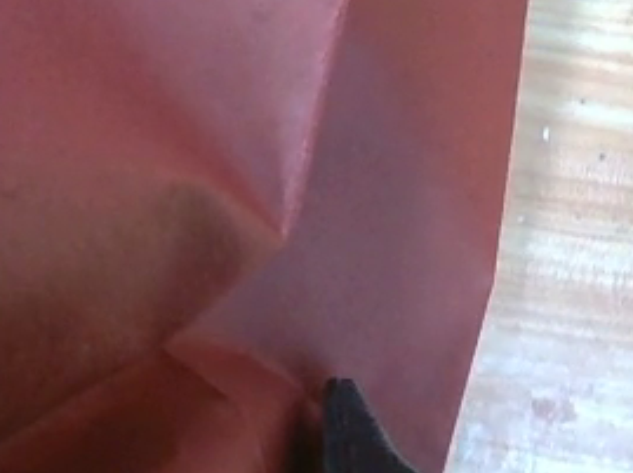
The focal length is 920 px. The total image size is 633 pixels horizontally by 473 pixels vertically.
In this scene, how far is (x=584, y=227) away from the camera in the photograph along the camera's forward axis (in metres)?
0.187

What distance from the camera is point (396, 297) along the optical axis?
0.566 ft

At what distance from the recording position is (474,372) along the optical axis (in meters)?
0.185

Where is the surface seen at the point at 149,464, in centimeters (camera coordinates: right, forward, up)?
(-1.9, 10.4, -2.6)

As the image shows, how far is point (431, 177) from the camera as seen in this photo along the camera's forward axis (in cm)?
17.9

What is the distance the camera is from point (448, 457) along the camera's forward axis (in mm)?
184

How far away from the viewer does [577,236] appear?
187mm

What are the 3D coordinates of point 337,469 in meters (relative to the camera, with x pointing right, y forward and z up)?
(0.002, 0.103, -0.026)

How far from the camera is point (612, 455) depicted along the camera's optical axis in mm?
180

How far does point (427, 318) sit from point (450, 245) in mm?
16

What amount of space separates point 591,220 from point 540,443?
0.047 m

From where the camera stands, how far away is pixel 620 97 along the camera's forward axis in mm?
190

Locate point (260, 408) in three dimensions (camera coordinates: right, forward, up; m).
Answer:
(-0.008, 0.131, -0.025)

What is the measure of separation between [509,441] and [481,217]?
46 millimetres

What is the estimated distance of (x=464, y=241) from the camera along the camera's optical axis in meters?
0.184
